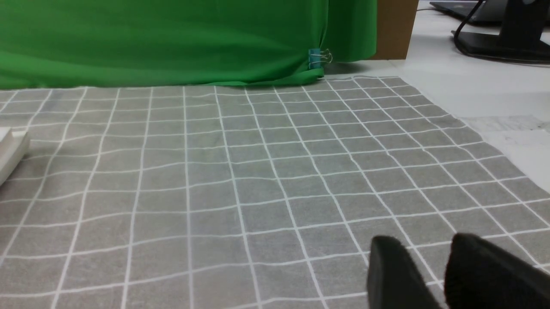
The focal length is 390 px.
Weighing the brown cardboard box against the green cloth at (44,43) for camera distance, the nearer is the green cloth.
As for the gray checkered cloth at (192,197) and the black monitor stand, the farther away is the black monitor stand.
